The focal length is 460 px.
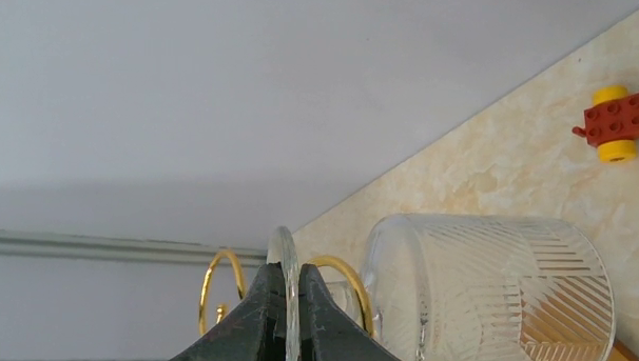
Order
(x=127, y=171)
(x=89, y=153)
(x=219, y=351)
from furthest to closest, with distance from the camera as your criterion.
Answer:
(x=127, y=171) → (x=89, y=153) → (x=219, y=351)

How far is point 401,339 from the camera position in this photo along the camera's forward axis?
147 millimetres

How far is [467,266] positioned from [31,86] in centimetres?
41.5

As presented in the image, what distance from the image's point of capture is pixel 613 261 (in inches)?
15.32

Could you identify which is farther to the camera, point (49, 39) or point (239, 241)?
point (239, 241)

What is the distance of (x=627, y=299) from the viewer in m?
0.374

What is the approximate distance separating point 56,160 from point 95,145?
57 mm

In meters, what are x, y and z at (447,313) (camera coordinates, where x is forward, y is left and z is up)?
(0.140, -0.040, -0.041)

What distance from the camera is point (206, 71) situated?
1.379 feet

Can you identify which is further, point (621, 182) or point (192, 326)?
point (192, 326)

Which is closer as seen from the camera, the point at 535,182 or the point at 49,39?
the point at 49,39

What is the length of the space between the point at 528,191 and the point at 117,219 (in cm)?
55.9

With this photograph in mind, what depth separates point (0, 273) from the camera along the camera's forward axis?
0.645 meters

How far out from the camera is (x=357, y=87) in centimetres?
47.4

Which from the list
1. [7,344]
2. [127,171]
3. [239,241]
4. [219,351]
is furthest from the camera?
[239,241]

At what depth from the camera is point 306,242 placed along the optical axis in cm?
78.6

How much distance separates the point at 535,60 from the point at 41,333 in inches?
28.93

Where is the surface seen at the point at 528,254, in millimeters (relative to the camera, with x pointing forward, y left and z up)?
(154, -70, -25)

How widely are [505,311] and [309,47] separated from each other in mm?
322

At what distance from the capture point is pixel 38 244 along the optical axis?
672mm

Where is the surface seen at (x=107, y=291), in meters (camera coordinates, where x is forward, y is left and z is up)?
(0.718, 0.346, -0.180)

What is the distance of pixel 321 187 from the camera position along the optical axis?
674 millimetres

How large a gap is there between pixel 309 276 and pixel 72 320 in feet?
2.267
